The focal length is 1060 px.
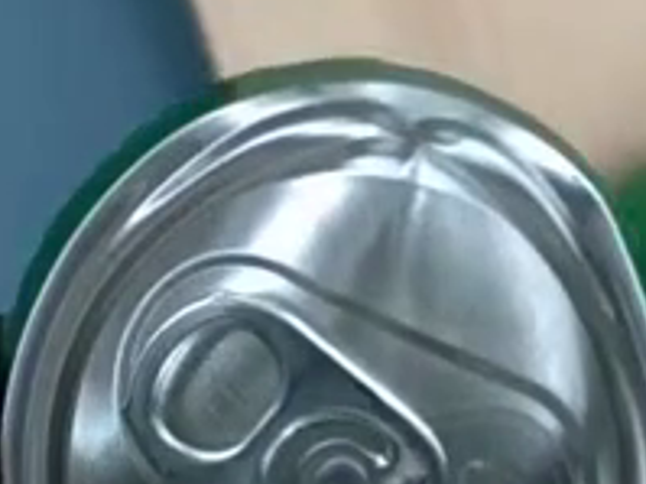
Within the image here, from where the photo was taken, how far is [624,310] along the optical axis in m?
0.09

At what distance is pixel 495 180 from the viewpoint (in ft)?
0.28

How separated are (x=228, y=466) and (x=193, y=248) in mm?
17

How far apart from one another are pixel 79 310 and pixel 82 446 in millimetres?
10

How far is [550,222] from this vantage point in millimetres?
86

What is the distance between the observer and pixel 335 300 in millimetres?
83

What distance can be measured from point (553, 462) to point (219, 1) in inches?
6.69

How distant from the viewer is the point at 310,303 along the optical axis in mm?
82

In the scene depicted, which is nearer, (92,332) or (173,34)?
(92,332)

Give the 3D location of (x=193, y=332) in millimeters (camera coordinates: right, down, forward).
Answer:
(-10, 7, 81)

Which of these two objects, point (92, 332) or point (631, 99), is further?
point (631, 99)

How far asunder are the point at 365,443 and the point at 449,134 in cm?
2.5

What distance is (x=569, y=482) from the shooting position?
8.5cm

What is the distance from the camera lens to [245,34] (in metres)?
0.24

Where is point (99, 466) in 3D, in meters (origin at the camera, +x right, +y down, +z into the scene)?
(-0.017, 0.017, 0.081)

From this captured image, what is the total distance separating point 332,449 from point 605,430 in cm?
2.2

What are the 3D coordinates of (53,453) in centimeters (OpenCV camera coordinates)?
(-2.1, 1.6, 8.0)

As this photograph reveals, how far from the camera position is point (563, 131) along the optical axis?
10.13 inches

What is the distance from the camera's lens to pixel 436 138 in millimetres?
84
